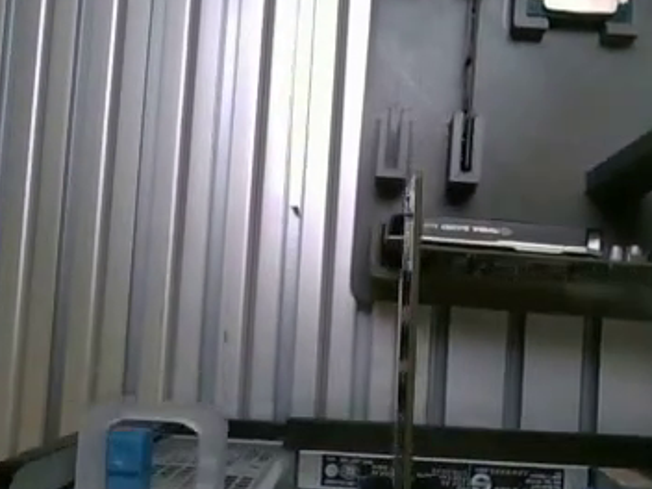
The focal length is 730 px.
For this image, determine the depth of the spot at (247, 6). Answer: 0.401 metres
From where this photo was taken, how far away is the spot at (386, 202)? Answer: 0.378 metres
Checking: how far is the spot at (54, 278) from my camera right now? Answer: 0.386 metres
need distance the spot at (573, 132) to the spot at (386, 202) Answer: 0.103 metres
